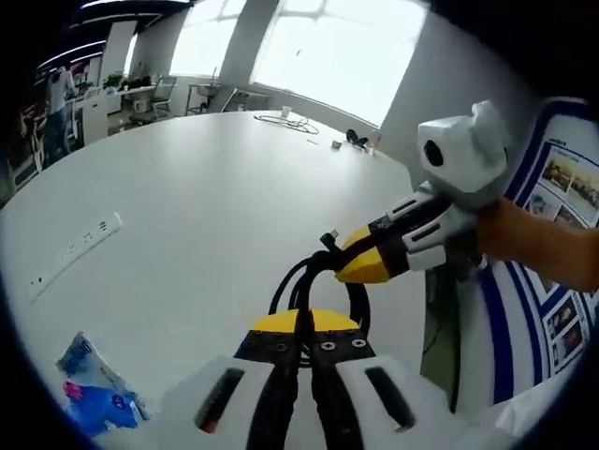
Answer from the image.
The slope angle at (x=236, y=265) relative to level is 0 deg.
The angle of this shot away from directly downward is 52 deg.
